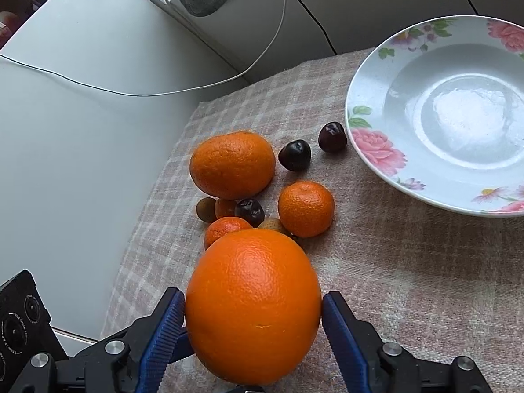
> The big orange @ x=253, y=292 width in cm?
Approx. 5.8 cm.
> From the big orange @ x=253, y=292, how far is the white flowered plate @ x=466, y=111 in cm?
Approx. 17.7 cm.
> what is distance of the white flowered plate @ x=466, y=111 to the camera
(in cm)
Approx. 12.5 cm.
